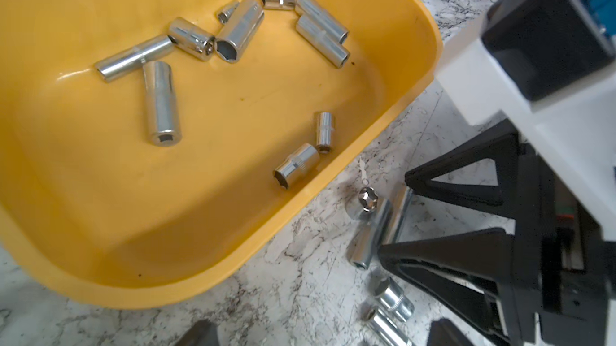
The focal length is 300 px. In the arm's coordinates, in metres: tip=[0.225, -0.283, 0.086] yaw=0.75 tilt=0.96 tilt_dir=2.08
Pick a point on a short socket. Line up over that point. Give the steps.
Short socket: pixel (190, 36)
Spot straight below the gripper: (272, 327)
Offset right in the picture: about -0.066 m
Offset up in the picture: about 0.155 m
Picture right, in the arm's axes = (cos(yaw), sin(yaw)) = (cos(0.75), sin(0.75)) = (0.732, 0.682)
Picture up, in the arm's axes = (-sin(yaw), cos(yaw)) = (-0.682, 0.732)
Move = offset right * picture right + offset up * picture up = -0.066 * (0.732, 0.682) + 0.155 * (-0.682, 0.732) = (-0.154, 0.068) m
Target = tip + move = (0.225, -0.283) + (-0.154, 0.068) = (0.071, -0.215) m
Length of the move = sqrt((-0.154)^2 + 0.068^2) = 0.168 m
Lined up already (within 0.02 m)? 0.168 >= 0.02, so no
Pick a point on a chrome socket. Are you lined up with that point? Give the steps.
Chrome socket: pixel (151, 49)
Spot straight below the gripper: (272, 327)
Offset right in the picture: about -0.086 m
Offset up in the picture: about 0.142 m
Picture right, in the arm's axes = (cos(yaw), sin(yaw)) = (cos(0.75), sin(0.75)) = (0.732, 0.682)
Picture up, in the arm's axes = (-sin(yaw), cos(yaw)) = (-0.682, 0.732)
Move = offset right * picture right + offset up * picture up = -0.086 * (0.732, 0.682) + 0.142 * (-0.682, 0.732) = (-0.160, 0.045) m
Target = tip + move = (0.225, -0.283) + (-0.160, 0.045) = (0.065, -0.238) m
Length of the move = sqrt((-0.160)^2 + 0.045^2) = 0.166 m
Lined up (within 0.02 m)? 0.166 >= 0.02, so no
